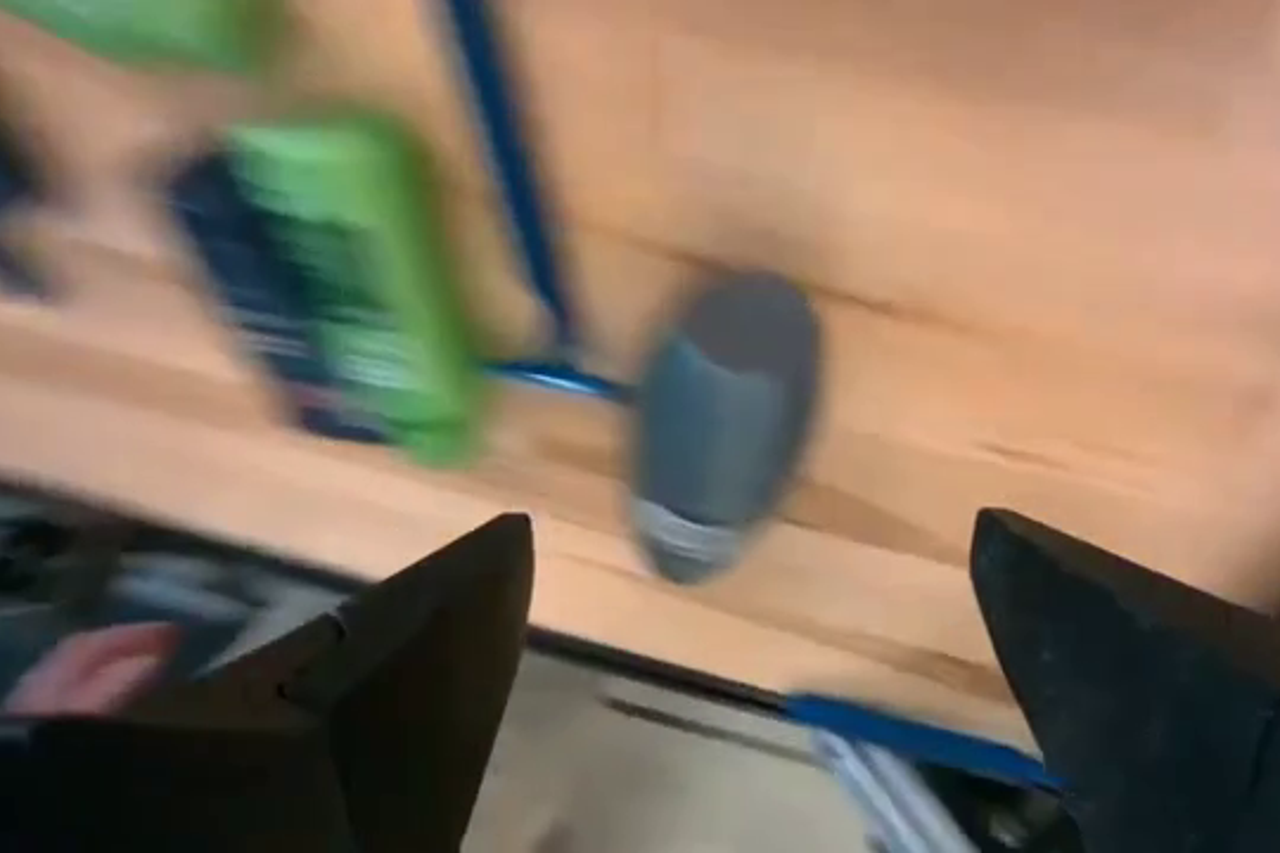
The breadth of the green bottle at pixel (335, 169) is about 36mm.
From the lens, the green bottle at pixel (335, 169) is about 162mm away.
